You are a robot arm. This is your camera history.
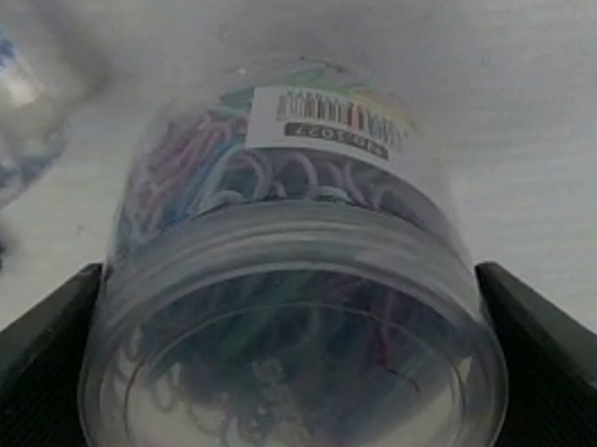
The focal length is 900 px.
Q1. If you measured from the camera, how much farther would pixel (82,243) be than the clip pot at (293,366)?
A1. Roughly 92 mm.

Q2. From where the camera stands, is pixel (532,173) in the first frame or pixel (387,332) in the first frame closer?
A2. It's pixel (387,332) in the first frame.

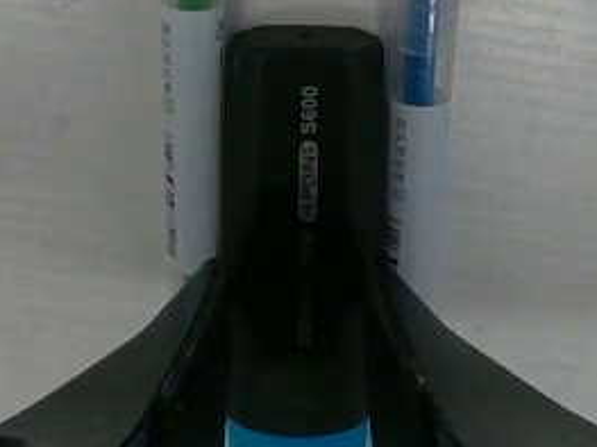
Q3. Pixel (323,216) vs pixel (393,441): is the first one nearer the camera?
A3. no

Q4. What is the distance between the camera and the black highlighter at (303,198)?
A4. About 142 mm.

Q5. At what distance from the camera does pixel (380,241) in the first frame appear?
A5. Looks like 112 mm.

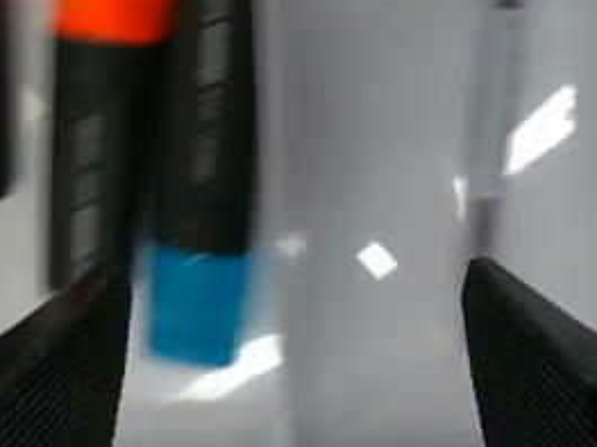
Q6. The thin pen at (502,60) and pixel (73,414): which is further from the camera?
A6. The thin pen at (502,60), by depth.

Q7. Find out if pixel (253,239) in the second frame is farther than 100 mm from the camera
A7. yes

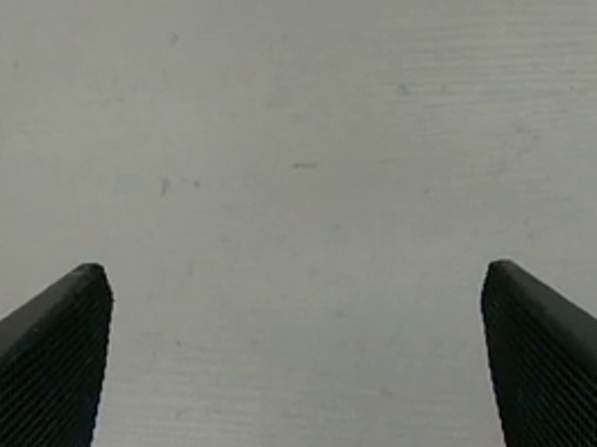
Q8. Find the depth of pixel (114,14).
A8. I'd estimate 395 mm.

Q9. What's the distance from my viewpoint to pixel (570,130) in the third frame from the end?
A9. The camera is 150 mm from pixel (570,130) in the third frame from the end.

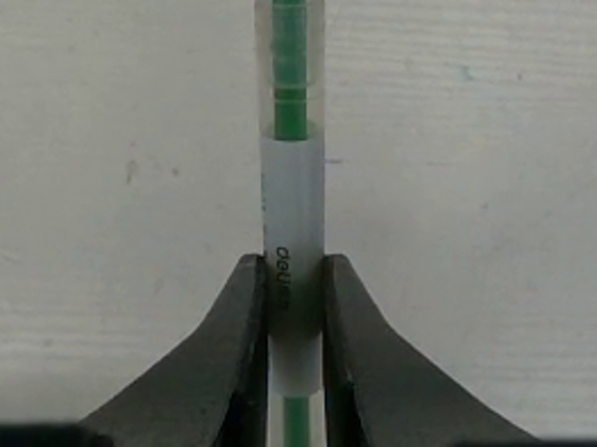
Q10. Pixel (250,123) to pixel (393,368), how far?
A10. Somewhere around 192 mm.

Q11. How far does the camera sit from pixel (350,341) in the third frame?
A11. About 253 mm.

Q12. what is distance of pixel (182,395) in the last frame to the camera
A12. The depth is 92 mm.

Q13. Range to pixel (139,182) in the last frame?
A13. Around 288 mm.

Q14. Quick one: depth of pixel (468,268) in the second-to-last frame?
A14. Maybe 358 mm.

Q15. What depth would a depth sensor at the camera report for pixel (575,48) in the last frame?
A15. Depth: 273 mm.

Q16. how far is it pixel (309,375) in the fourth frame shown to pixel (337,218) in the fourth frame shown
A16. Roughly 66 mm.

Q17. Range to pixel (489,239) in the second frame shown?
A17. About 162 mm.

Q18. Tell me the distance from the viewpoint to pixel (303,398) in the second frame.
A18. Maybe 158 mm.

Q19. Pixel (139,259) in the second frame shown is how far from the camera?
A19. Its depth is about 164 mm.

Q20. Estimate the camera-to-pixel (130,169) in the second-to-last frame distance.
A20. It's about 394 mm away.

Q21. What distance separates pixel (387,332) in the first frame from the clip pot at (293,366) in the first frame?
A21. Close to 13 mm.

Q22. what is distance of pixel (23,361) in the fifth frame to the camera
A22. Roughly 296 mm from the viewpoint.

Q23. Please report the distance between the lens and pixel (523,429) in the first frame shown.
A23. Depth: 120 mm.

